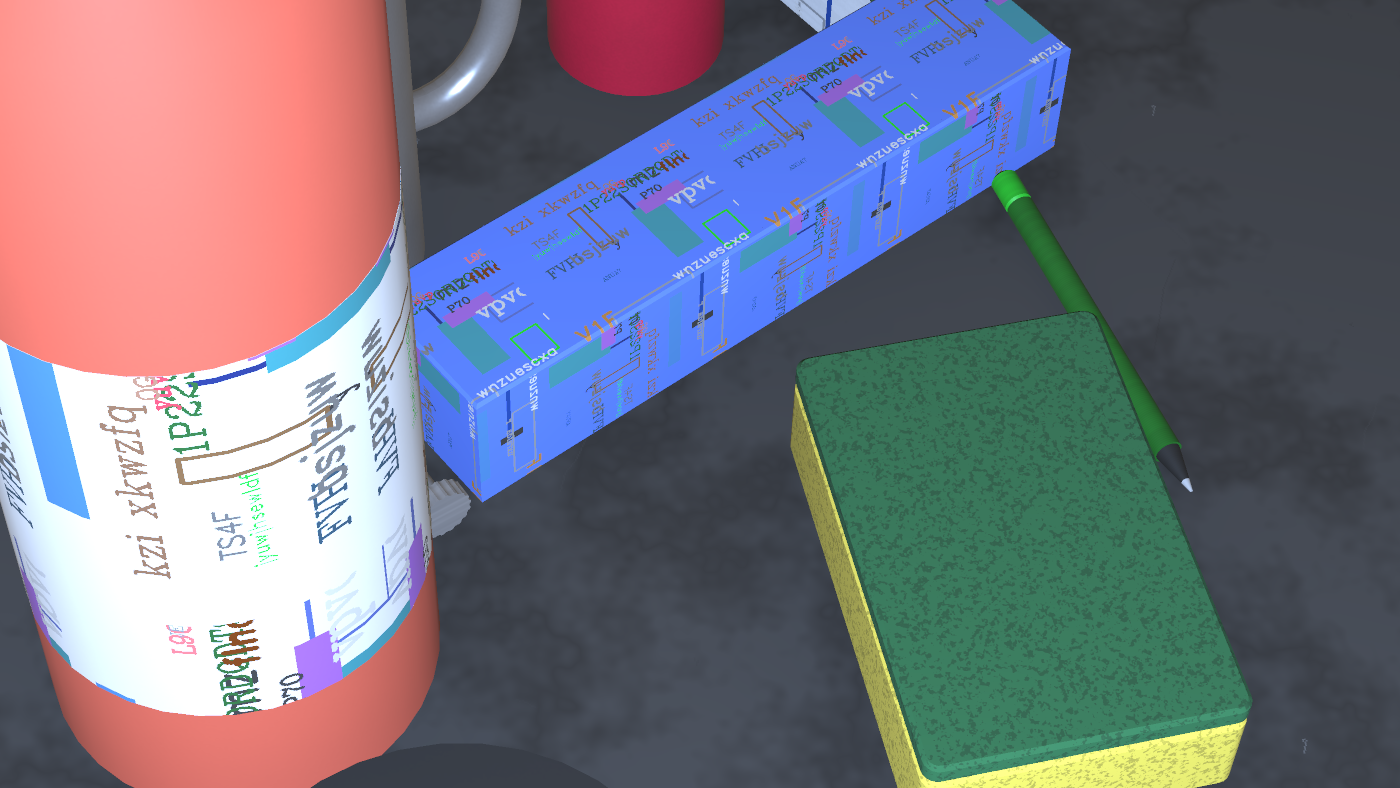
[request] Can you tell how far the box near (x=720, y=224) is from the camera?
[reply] About 27.6in
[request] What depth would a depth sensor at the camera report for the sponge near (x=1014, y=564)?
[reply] About 25.6in
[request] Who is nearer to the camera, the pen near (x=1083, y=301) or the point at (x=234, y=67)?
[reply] The point at (x=234, y=67)
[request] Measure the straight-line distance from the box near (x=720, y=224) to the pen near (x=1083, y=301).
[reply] About 3.8in
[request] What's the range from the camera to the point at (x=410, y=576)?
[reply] About 24.5in
